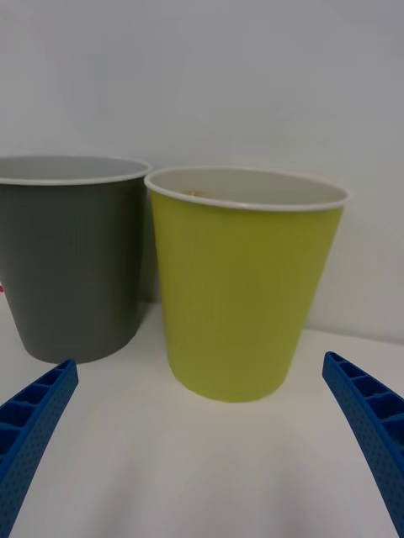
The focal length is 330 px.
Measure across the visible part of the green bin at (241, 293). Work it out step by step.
Real size ≈ 27.0 cm
Edge pixels: (235, 402), (247, 169)
Size in the image = sqrt((247 - 235)^2 + (402 - 169)^2) = 233 px
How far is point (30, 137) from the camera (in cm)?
47.6
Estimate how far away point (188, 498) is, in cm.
27.4
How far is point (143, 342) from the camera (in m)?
0.459
